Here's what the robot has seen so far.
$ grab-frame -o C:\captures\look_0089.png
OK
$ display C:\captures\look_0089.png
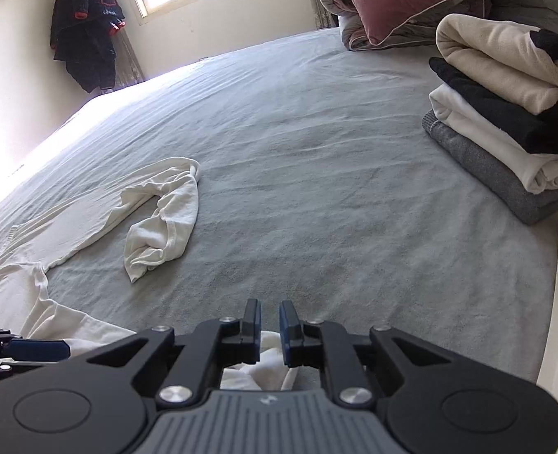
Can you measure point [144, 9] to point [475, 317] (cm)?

298.5 cm

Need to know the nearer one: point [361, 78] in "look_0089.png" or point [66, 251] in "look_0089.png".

point [66, 251] in "look_0089.png"

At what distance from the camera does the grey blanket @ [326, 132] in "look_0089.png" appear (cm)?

40.1 cm

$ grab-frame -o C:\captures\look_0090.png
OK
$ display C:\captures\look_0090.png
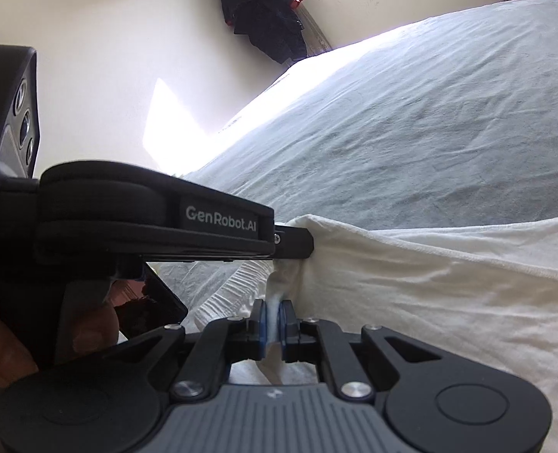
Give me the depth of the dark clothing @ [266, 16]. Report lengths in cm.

179.7 cm

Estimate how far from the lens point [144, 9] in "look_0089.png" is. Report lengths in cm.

200.0 cm

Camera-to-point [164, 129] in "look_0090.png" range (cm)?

156.6 cm

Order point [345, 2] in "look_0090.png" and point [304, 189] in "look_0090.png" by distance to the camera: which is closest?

point [304, 189] in "look_0090.png"

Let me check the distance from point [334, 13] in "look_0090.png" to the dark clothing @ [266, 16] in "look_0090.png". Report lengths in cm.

61.6 cm

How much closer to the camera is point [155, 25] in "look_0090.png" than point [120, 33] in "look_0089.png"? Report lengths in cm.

52.5 cm

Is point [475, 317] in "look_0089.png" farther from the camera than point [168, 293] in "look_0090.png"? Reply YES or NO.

NO

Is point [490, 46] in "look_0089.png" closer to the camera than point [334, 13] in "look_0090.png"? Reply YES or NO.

YES

